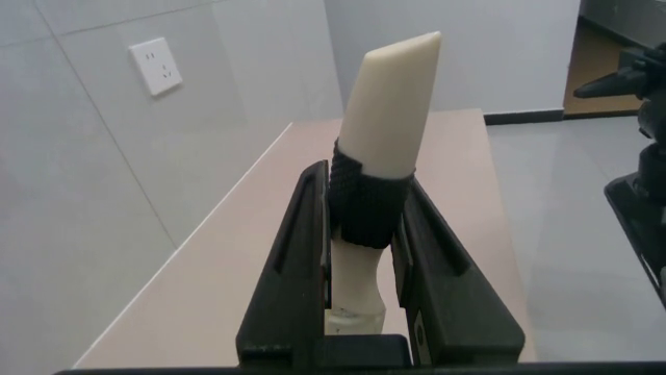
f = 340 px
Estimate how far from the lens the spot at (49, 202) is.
Approx. 44.9 cm.
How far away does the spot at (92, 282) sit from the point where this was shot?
Approx. 50.5 cm.
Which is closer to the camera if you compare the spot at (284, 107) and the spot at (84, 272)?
The spot at (84, 272).
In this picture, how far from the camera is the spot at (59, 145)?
Approx. 46.1 cm.
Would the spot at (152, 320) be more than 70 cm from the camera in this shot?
No.
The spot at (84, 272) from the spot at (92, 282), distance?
Approx. 2.1 cm.
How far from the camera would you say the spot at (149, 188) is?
Approx. 60.5 cm.
